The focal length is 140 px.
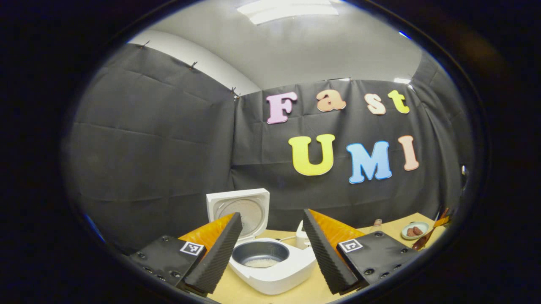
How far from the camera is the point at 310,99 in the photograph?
3.542ft

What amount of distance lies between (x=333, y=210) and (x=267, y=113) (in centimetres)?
108.2

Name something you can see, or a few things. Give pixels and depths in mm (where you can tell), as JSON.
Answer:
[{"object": "white rice cooker", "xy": [274, 274]}, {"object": "dark inner pot", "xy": [260, 254], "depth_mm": 453}]

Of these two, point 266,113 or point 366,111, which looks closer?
point 366,111

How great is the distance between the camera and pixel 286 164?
102.0 cm

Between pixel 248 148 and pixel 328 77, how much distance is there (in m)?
2.620

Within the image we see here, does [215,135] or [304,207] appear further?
[215,135]

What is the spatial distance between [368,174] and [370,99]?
72.2 cm

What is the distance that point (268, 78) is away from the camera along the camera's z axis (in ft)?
8.842

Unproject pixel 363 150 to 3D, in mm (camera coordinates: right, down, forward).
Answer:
(673, -22, 812)

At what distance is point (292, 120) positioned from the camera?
110.2 cm

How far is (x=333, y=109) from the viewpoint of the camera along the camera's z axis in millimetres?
967

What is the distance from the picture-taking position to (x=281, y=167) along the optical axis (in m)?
1.027

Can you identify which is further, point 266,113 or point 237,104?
point 237,104

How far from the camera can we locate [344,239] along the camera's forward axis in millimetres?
72

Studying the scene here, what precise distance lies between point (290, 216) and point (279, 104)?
1.096 m

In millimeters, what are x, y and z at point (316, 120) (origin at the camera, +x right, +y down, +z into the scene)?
(370, -303, 1012)

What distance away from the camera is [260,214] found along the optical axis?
0.523 m
